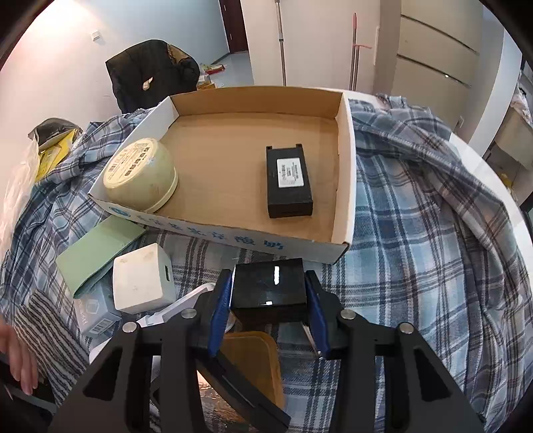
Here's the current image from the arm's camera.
- Seen from the wrist camera, is moving the black rectangular box seen at [287, 179] toward the blue plaid cloth seen at [433, 259] a move to the right or to the left?
= right
- Image-space vertical direction needed to move the blue plaid cloth seen at [433, 259] onto the black rectangular box seen at [287, 179]: up or down?
= up
- if the fingers only open to 8 cm, is the black rectangular box seen at [287, 179] too wide for them? (Y/N)
= N.
